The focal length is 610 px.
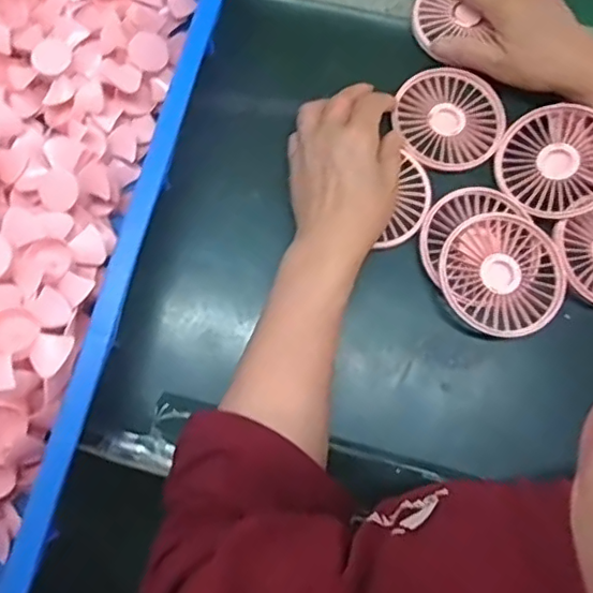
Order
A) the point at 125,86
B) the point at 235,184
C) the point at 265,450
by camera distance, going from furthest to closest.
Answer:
the point at 235,184 > the point at 125,86 > the point at 265,450

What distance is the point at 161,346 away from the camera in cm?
45.5

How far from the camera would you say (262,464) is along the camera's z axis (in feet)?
1.239

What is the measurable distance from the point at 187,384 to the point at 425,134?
0.883ft

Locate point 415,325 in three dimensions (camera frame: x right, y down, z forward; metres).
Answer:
(0.089, 0.019, 0.479)

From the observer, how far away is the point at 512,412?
0.458 metres

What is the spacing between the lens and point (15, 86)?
44.2 centimetres

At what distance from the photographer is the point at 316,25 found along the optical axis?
496 mm

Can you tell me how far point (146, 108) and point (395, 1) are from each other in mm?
240

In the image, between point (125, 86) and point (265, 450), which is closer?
point (265, 450)

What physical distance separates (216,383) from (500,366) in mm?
208

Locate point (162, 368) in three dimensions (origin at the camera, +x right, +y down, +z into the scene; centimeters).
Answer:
(-9.8, 5.0, 45.3)

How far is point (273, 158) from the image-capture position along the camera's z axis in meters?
0.497

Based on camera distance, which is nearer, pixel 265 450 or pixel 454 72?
pixel 265 450

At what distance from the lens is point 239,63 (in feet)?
1.623

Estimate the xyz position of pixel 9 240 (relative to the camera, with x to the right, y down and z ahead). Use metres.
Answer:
(-0.191, -0.037, 0.393)

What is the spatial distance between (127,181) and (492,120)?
29.8 centimetres

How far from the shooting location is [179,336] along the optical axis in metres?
0.461

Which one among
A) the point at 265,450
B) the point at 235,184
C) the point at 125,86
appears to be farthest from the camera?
the point at 235,184

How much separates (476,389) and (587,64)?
0.848ft

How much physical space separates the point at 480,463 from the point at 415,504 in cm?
12.3

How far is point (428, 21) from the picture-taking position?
49.4 centimetres
